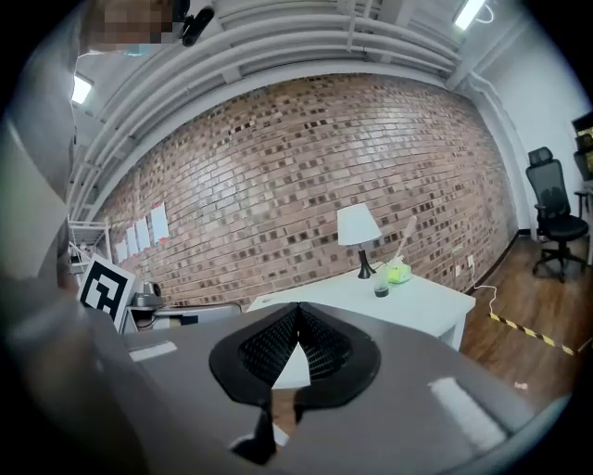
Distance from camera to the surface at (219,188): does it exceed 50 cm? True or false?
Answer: True
